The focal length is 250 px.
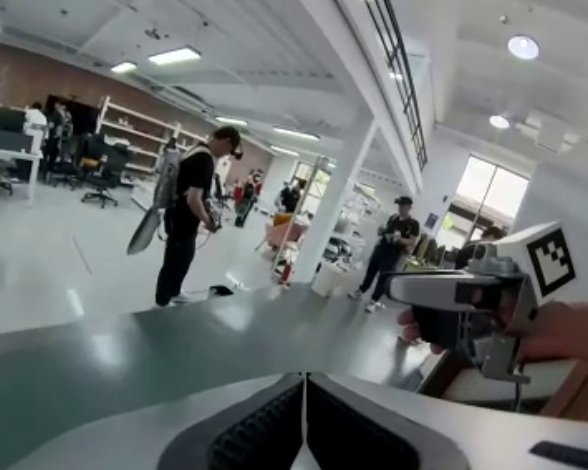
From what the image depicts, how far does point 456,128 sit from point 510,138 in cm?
161.6

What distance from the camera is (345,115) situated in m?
4.087

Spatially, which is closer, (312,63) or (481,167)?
(312,63)

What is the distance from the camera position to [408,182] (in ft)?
18.639

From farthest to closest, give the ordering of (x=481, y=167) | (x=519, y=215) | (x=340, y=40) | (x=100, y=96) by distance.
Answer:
1. (x=481, y=167)
2. (x=100, y=96)
3. (x=340, y=40)
4. (x=519, y=215)

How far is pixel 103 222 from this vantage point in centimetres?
338.3

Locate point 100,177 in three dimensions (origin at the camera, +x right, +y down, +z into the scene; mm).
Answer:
(-3721, -1133, 4114)

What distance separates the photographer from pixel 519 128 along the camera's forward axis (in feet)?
16.584

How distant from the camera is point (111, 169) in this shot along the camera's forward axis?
410.5 cm

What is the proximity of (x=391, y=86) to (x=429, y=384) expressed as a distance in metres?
3.214

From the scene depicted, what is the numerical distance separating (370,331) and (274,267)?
1871mm

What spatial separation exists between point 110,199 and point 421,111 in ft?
23.592

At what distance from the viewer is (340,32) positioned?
1779 mm

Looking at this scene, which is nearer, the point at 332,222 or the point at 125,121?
the point at 332,222

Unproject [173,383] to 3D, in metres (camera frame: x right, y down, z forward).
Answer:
(-0.642, 0.769, 1.118)

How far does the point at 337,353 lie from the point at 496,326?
6.572 ft

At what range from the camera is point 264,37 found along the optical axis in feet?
7.915

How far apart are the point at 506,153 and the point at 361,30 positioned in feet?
21.314

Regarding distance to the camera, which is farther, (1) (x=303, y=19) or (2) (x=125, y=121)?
(2) (x=125, y=121)

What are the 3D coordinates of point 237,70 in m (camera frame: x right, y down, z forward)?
(-0.898, -2.606, 3.537)

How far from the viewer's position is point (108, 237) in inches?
119.32

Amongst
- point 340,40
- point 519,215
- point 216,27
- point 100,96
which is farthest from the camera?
point 100,96

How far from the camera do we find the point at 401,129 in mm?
3655
